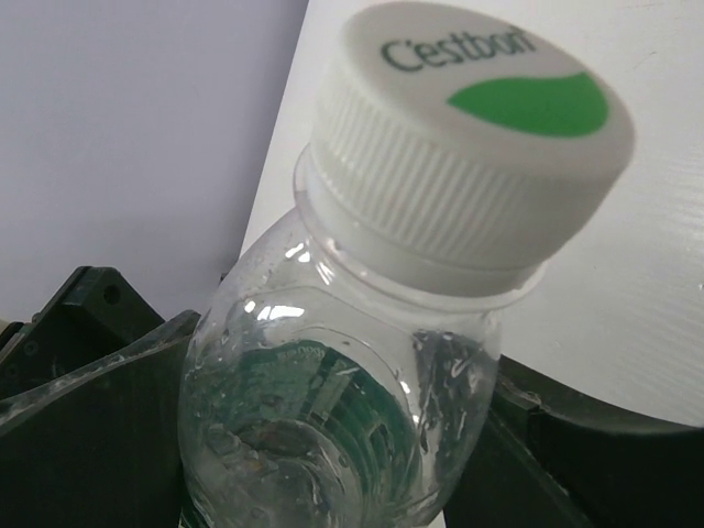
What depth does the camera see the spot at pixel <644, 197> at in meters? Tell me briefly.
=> Maybe 0.245 m.
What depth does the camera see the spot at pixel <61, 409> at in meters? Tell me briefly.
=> Maybe 0.069 m.
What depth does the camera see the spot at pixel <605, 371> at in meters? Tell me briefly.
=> Maybe 0.247 m.
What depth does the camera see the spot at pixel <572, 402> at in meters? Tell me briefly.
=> Maybe 0.081 m.
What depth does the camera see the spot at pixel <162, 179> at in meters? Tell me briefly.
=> Maybe 0.709 m.
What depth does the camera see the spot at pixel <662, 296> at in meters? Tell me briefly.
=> Maybe 0.230 m.
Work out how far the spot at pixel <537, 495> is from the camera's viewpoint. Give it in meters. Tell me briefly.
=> That's 0.068 m.
